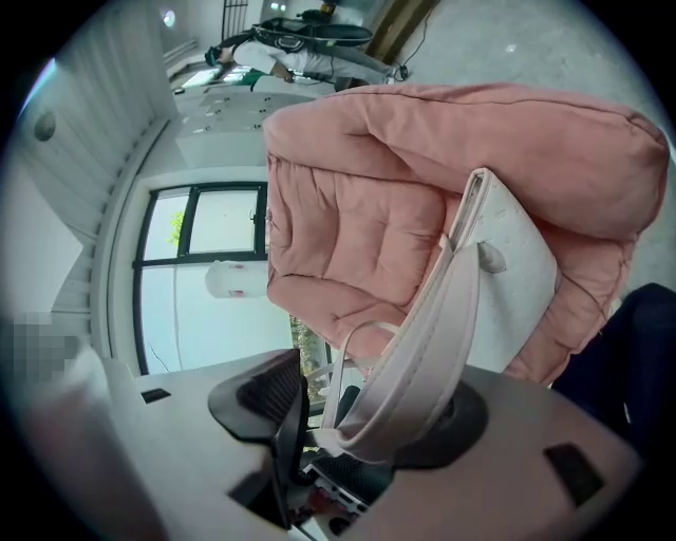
| proximity winner the point at (202,313) vs the point at (284,155) | The point at (284,155). |
| measured depth of the point at (244,286) | 1019 mm. |
| the point at (214,282) distance from viewpoint | 932 mm. |
| farther of the point at (245,236) and the point at (368,140) | The point at (245,236). |
| viewer distance to the point at (368,275) | 511 mm. |
| the point at (368,275) → the point at (368,140) length | 371 mm. |
| Euclidean distance the point at (245,236) to the point at (284,155) | 1515 mm. |
